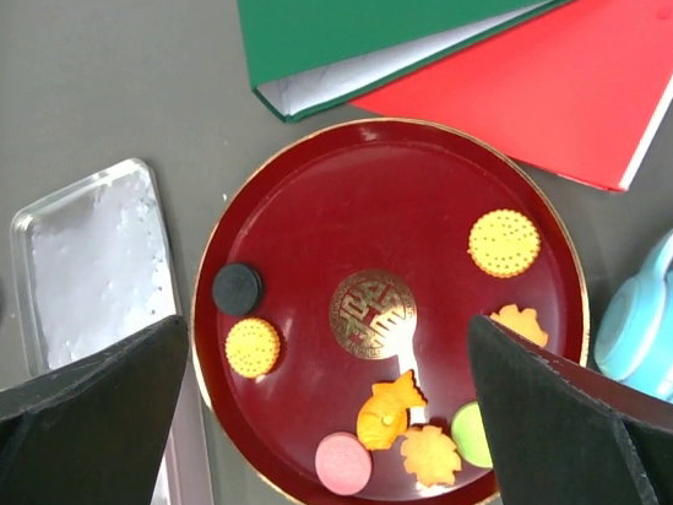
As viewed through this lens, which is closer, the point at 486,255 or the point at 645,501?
the point at 645,501

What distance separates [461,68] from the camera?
1.207 feet

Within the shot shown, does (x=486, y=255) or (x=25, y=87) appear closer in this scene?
(x=486, y=255)

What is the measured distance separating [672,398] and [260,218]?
0.316 meters

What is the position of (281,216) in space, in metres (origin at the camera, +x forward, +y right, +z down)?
(0.413, -0.047, -0.031)

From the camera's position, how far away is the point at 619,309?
28.2cm

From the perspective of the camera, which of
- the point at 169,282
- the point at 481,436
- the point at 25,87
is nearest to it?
the point at 481,436

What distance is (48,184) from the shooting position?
512 millimetres

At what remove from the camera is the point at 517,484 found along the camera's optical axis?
0.357ft

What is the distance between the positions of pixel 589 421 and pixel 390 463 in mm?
304

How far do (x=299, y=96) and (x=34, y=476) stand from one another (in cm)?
38.1

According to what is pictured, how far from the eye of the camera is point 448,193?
36.9 centimetres

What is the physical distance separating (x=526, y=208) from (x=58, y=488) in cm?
33.3

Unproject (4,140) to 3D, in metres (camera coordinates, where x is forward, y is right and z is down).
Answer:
(0.544, -0.378, -0.128)

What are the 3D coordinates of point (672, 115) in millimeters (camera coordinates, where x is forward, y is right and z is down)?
(329, 233, -95)

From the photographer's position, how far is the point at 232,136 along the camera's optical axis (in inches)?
17.49

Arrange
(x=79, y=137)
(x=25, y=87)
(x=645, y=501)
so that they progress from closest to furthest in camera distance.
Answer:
(x=645, y=501) < (x=79, y=137) < (x=25, y=87)

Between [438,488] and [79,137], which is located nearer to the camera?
[438,488]

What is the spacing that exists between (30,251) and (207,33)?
29.5 cm

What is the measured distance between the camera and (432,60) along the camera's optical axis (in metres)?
0.370

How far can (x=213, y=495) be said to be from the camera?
0.403 meters

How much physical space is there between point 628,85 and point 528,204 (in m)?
0.096

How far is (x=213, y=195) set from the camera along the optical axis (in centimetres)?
44.2
